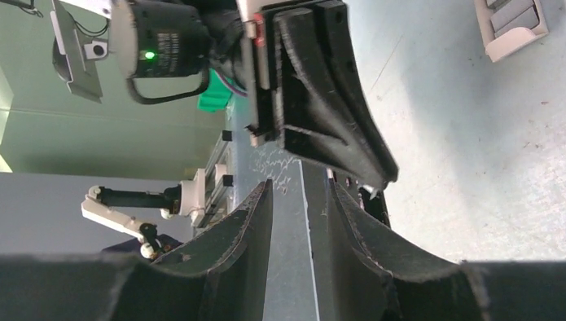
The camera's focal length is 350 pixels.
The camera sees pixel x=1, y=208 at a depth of 181.5 centimetres.
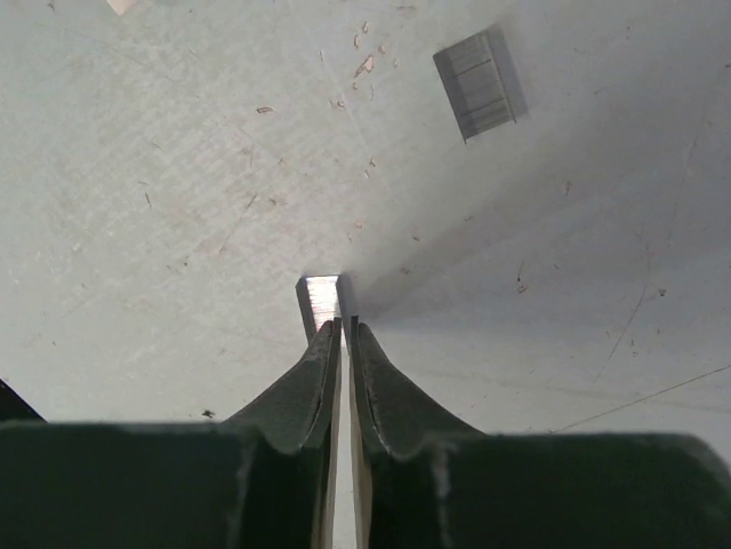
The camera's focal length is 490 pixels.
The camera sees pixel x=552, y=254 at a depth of 13.7 centimetres.
